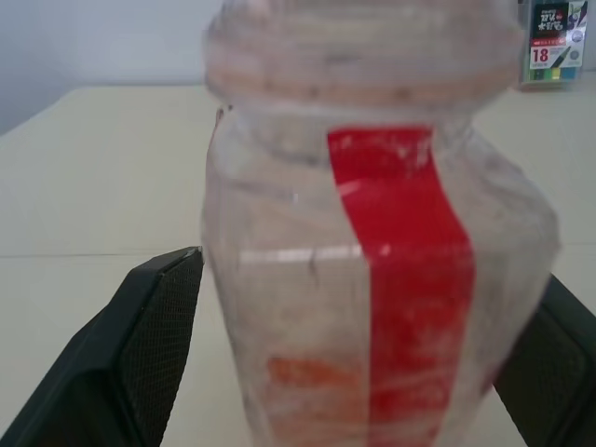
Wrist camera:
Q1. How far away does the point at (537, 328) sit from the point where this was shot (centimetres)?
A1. Roughly 6.9 cm

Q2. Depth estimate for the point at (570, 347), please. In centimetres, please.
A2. Roughly 6.2 cm

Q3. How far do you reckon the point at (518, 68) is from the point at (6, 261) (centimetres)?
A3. Roughly 56.3 cm

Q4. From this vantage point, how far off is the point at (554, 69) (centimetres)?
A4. Roughly 44.9 cm

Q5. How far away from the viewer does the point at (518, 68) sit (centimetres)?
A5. Roughly 45.9 cm

